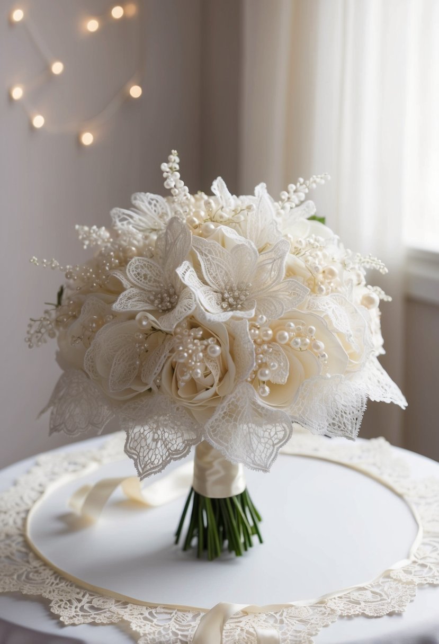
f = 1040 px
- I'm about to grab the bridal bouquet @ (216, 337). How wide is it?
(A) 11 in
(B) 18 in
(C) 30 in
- A
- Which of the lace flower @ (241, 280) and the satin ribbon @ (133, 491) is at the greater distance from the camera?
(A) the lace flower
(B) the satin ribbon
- B
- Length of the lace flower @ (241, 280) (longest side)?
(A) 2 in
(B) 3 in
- B
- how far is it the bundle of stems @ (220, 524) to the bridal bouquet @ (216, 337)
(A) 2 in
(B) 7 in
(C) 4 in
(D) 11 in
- B
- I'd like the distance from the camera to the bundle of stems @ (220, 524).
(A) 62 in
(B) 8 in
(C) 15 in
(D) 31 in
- D
